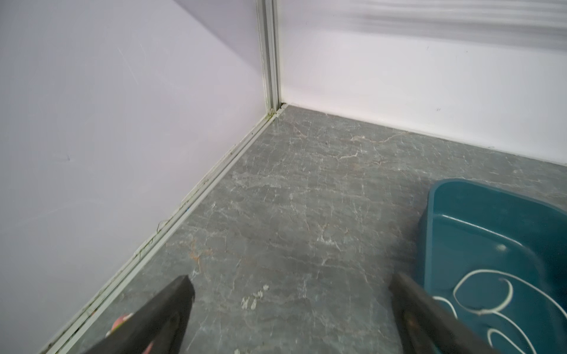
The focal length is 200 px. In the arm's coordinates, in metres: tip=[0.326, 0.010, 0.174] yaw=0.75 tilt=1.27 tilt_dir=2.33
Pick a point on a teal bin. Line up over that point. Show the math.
Teal bin: pixel (493, 239)
Spot straight below the gripper: (287, 348)
Offset right in the image ≈ 0.284 m
Offset up in the image ≈ 0.105 m
Image right, in the arm's axes = (cos(yaw), sin(yaw)) = (cos(0.75), sin(0.75)) = (0.732, 0.682)
Image up, in the arm's axes = (-sin(yaw), cos(yaw)) = (-0.682, 0.732)
Move = offset right · image right + offset up · image up = 0.284 · (0.732, 0.682) + 0.105 · (-0.682, 0.732) = (0.136, 0.271) m
Goal = tip + move = (0.326, 0.010) + (0.136, 0.271) = (0.462, 0.281) m
Length of the move = √(0.136² + 0.271²) = 0.303 m
Lined up to begin with (within 0.02 m)? 0.303 ≥ 0.02, so no
